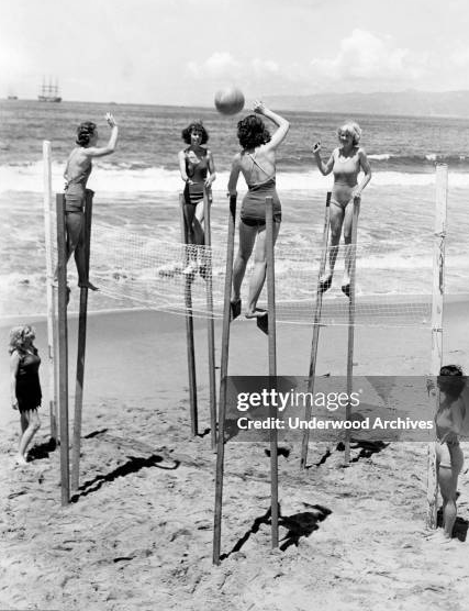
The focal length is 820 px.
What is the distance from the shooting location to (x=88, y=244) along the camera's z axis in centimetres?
724

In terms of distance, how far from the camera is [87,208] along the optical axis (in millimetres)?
7214

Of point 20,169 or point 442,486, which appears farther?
point 20,169

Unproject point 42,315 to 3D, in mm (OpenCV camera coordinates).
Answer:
(-2943, 159, 12599)

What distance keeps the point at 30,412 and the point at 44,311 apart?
531 centimetres

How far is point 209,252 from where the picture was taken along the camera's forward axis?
8029mm

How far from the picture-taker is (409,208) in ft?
88.8

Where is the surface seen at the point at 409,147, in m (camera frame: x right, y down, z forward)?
(12.97, -11.71, 60.74)

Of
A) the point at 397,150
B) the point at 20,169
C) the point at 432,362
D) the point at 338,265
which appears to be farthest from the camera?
the point at 397,150

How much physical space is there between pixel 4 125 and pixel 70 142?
9.02 metres

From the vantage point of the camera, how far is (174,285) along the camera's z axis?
14.4 m

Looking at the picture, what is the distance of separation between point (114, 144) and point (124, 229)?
45.0 feet

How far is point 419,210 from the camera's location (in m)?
26.5

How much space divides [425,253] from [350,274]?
10.8 m

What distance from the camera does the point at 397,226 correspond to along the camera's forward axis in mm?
22035

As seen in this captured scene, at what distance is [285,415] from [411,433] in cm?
143

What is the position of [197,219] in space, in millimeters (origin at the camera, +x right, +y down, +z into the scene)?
(-410, -948, 9018)

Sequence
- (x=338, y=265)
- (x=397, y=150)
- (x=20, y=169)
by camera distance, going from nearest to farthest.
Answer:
1. (x=338, y=265)
2. (x=20, y=169)
3. (x=397, y=150)

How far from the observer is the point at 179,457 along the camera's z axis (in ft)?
26.8

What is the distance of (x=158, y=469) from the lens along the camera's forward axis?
26.0ft

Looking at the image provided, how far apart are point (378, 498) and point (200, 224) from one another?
356 centimetres

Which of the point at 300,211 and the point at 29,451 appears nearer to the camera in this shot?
the point at 29,451

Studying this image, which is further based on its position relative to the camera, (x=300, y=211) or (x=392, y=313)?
(x=300, y=211)
